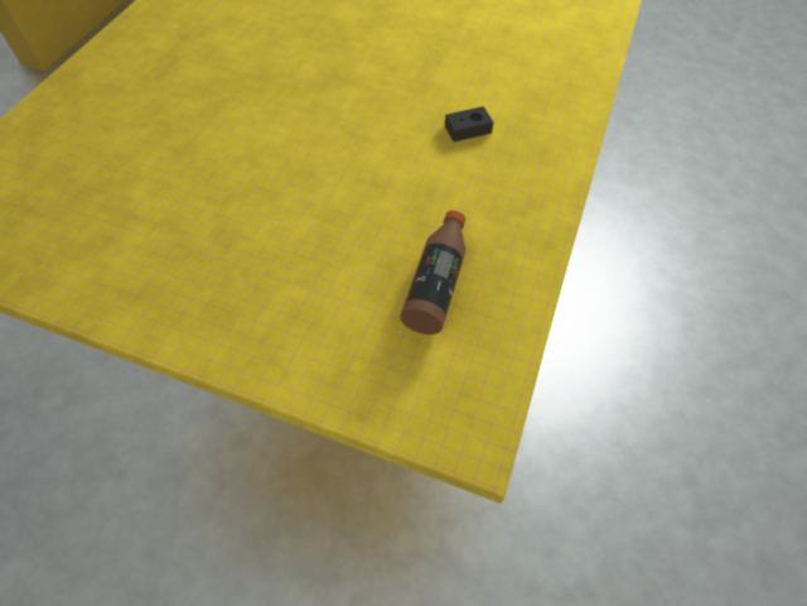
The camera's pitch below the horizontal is 58°.
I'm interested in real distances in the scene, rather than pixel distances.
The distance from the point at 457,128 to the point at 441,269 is 30.9 centimetres.
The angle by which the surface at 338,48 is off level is 0°.
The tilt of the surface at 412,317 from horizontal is 90°.
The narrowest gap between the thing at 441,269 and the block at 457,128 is 18.5 centimetres.
